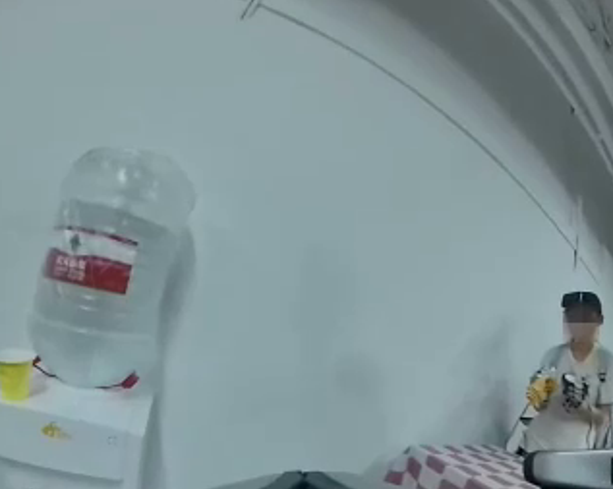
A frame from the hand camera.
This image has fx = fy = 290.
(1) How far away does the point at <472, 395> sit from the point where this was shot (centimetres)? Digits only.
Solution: 110
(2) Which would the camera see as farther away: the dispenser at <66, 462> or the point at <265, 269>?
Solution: point at <265, 269>
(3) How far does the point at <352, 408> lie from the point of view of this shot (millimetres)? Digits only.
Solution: 847
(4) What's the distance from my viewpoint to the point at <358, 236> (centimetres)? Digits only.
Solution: 96
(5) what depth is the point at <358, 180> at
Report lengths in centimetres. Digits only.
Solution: 100
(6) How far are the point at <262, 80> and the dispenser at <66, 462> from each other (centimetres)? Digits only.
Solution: 110
